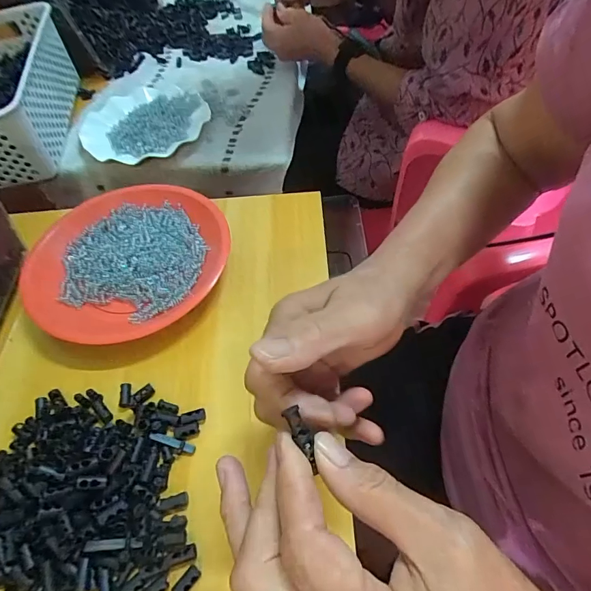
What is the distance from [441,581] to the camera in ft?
0.464

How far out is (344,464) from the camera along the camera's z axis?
170 mm

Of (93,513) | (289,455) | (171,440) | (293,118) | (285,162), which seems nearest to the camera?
(289,455)

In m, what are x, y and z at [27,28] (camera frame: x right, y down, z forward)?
(-0.442, -0.441, 0.667)

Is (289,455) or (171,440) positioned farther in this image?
(171,440)

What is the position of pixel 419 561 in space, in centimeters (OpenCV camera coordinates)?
(4.5, 9.6, 14.6)

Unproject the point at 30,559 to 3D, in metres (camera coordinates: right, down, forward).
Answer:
(-0.166, 0.165, 0.254)

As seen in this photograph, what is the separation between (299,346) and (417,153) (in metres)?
0.473

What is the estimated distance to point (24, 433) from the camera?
1.026ft

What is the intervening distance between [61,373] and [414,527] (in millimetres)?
314

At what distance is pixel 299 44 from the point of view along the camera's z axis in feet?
2.111

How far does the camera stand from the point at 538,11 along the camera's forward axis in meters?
0.442

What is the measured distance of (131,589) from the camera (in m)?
0.253

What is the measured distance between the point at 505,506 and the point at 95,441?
0.998 feet

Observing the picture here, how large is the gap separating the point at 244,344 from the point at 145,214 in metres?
0.191

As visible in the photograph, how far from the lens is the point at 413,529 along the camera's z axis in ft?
0.495

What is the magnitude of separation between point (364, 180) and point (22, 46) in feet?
2.049

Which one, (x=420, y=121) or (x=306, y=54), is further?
(x=306, y=54)

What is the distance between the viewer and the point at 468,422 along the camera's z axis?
35.4 centimetres

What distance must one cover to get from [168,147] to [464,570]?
0.566m

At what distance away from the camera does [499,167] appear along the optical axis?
12.68 inches

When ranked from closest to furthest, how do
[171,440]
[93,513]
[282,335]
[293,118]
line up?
[282,335]
[93,513]
[171,440]
[293,118]

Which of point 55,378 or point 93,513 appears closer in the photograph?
point 93,513
